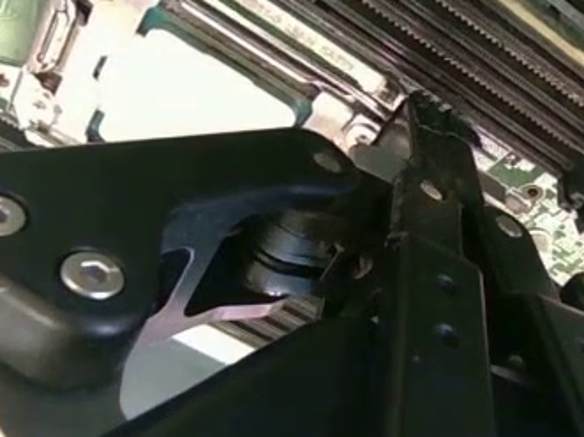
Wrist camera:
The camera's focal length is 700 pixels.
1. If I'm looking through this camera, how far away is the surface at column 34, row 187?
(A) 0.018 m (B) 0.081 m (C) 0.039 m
(B) 0.081 m
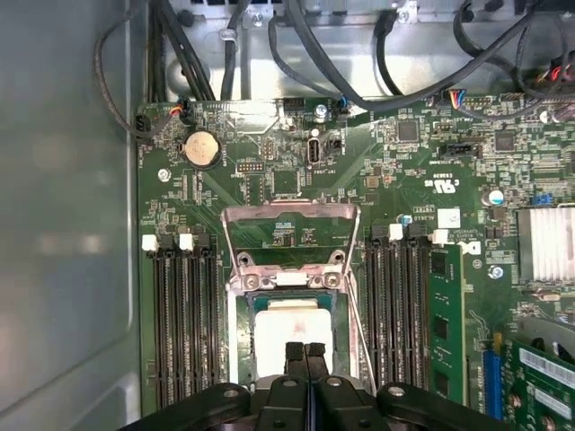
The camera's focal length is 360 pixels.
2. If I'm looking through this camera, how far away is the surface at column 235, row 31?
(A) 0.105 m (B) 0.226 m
(B) 0.226 m
